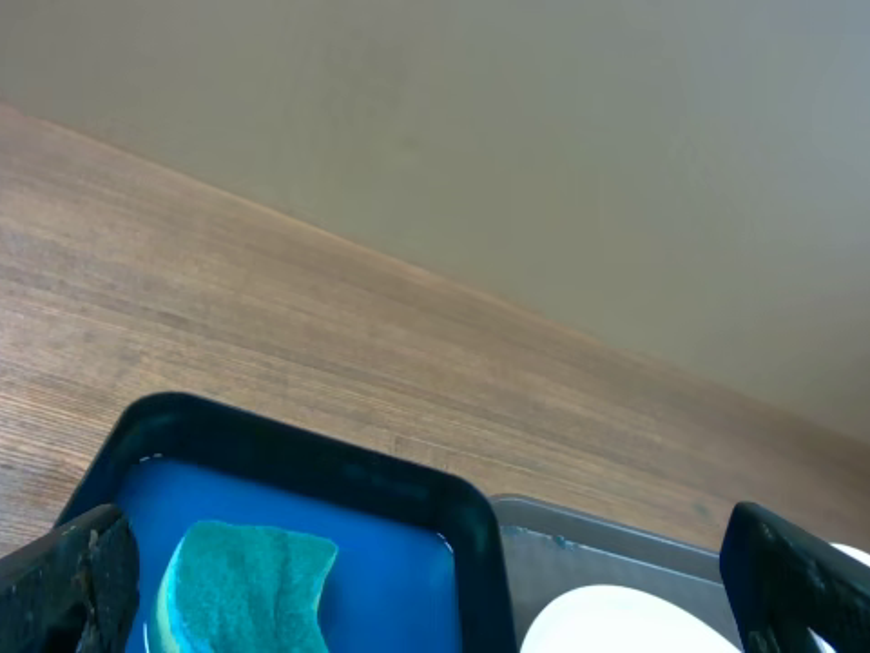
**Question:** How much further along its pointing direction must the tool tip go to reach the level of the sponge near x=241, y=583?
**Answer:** About 8.9 cm.

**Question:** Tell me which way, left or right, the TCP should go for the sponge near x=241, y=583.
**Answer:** Left.

